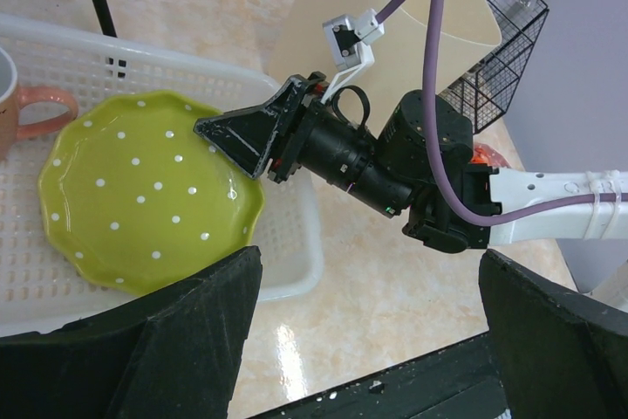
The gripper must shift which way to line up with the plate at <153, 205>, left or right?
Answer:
Left, that's it.
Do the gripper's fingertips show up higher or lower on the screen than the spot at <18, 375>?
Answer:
The gripper's fingertips are higher in the image.
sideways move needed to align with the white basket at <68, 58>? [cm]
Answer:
Estimate: 26.9 centimeters left.
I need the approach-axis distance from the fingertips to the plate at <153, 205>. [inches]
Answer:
It's 6.2 inches.
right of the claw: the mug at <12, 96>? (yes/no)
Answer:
No.
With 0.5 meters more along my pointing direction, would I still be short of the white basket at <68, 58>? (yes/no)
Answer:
No.
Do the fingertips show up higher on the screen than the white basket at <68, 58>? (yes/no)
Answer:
No.
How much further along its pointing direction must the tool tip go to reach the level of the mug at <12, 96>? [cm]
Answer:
Roughly 17.5 centimeters ahead of the tips.
